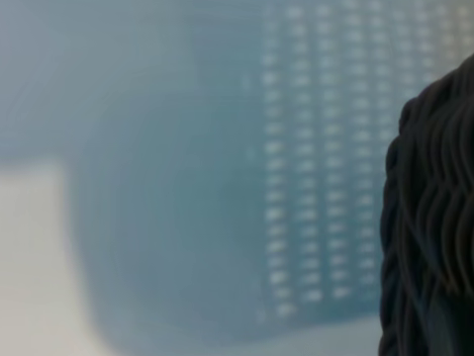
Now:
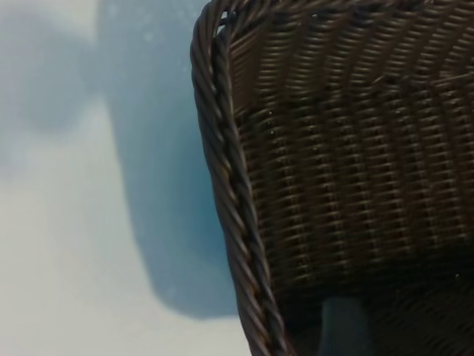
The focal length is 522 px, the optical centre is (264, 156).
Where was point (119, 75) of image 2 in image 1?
[241, 81]
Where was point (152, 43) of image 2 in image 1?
[301, 40]
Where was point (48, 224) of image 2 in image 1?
[69, 318]
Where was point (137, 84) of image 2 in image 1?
[264, 103]
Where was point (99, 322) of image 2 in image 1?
out of view
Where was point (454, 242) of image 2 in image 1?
out of view
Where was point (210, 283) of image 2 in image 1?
out of view
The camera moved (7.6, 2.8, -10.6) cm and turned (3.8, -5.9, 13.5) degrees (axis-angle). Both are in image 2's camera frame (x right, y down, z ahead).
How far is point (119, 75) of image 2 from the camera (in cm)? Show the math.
Match in image 1: (241, 81)
Lens distortion: small
With the camera's turn undone = (241, 81) rotated by (-3.8, 5.9, -13.5) degrees = (282, 117)
Shift in x = 282 - 119 = 163 px
Pixels from centre = 282 - 264 = 18 px
Depth = (focal length * move right - pixels from centre * move ahead) / shift = (522 * 7.6 - 18 * (-10.6)) / 163 = (3967.2 - (-190.8)) / 163 = 4158 / 163 = 25.5 cm
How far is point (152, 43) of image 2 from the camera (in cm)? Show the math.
Match in image 1: (301, 40)
Lens distortion: small
With the camera's turn undone = (301, 40) rotated by (-3.8, 5.9, -13.5) degrees = (330, 63)
Shift in x = 330 - 152 = 178 px
Pixels from centre = 330 - 264 = 66 px
Depth = (focal length * move right - pixels from centre * move ahead) / shift = (522 * 7.6 - 66 * (-10.6)) / 178 = (3967.2 - (-699.6)) / 178 = 4666.8 / 178 = 26.2 cm
